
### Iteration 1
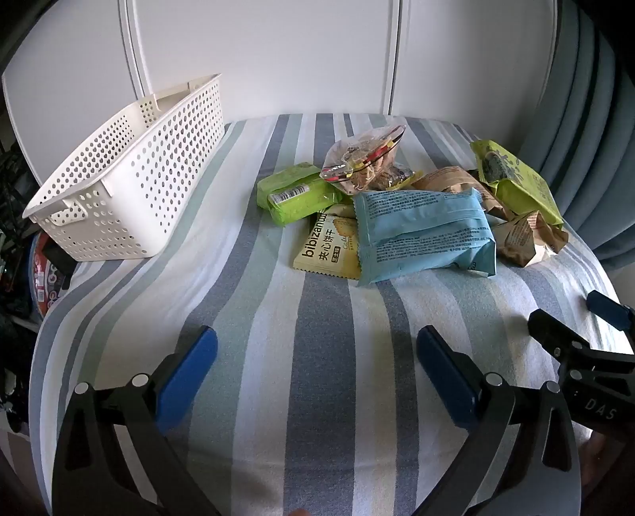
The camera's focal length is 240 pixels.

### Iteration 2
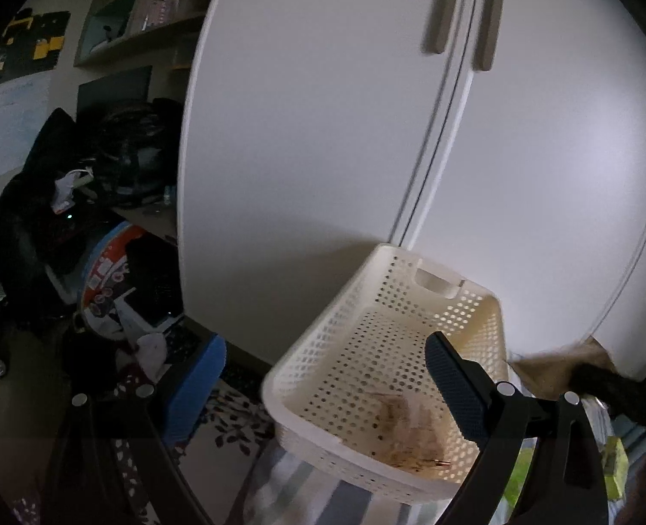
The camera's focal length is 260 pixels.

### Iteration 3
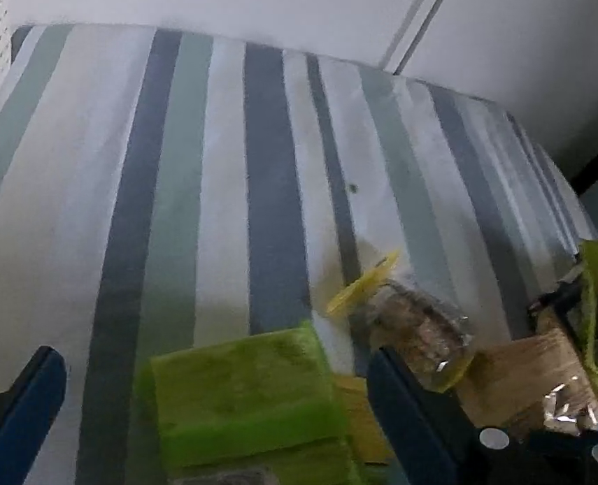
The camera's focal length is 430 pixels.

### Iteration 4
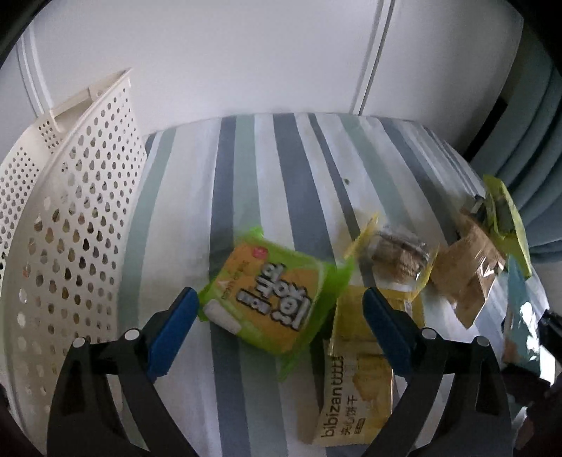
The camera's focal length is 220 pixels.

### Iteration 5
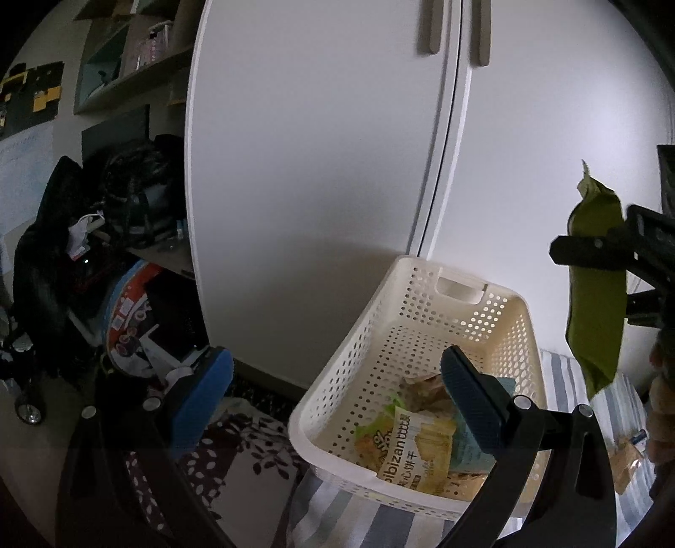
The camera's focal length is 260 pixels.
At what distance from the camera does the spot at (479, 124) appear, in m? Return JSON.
{"value_m": 0.255}
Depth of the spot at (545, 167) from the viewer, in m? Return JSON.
{"value_m": 0.242}
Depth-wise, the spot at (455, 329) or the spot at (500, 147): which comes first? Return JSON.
{"value": "spot at (500, 147)"}
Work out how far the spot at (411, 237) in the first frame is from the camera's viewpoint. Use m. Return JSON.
{"value_m": 0.153}
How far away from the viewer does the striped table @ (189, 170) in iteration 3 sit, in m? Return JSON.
{"value_m": 0.215}
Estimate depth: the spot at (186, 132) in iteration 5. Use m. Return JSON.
{"value_m": 0.385}
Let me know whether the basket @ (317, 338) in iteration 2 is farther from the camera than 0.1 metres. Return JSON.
{"value": true}
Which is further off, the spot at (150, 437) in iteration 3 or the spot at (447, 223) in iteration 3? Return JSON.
{"value": "spot at (447, 223) in iteration 3"}
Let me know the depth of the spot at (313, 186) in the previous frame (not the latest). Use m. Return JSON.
{"value_m": 0.199}
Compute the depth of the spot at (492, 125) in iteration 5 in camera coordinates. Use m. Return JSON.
{"value_m": 0.248}
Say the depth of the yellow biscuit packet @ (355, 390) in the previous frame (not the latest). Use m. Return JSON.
{"value_m": 0.104}
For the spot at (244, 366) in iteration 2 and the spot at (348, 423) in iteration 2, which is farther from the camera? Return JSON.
{"value": "spot at (244, 366) in iteration 2"}
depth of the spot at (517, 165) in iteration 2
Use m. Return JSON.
{"value_m": 0.274}
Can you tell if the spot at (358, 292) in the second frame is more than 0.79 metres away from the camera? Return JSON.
{"value": false}
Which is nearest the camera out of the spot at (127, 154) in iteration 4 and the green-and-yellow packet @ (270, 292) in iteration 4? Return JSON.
{"value": "green-and-yellow packet @ (270, 292) in iteration 4"}
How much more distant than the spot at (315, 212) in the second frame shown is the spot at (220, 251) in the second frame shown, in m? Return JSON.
{"value_m": 0.111}
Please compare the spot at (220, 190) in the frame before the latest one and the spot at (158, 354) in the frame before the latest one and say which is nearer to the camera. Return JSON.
{"value": "spot at (158, 354) in the frame before the latest one"}
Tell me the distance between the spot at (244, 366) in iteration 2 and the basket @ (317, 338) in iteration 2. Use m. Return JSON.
{"value_m": 0.553}
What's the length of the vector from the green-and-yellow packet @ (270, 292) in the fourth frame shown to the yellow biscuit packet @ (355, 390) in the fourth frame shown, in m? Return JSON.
{"value_m": 0.087}
